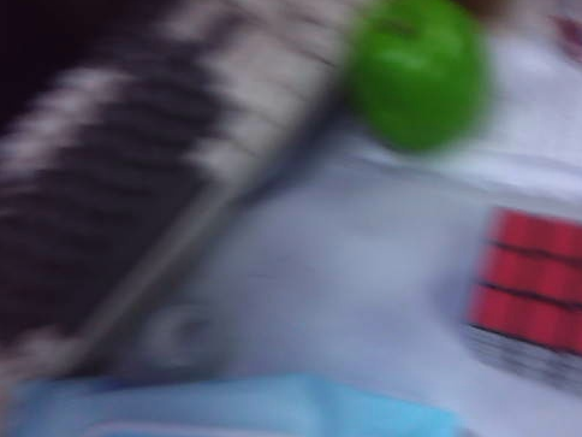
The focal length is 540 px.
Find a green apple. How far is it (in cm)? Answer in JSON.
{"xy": [417, 77], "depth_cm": 27.3}
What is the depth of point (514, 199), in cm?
30.5
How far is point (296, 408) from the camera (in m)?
0.25
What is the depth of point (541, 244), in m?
0.23
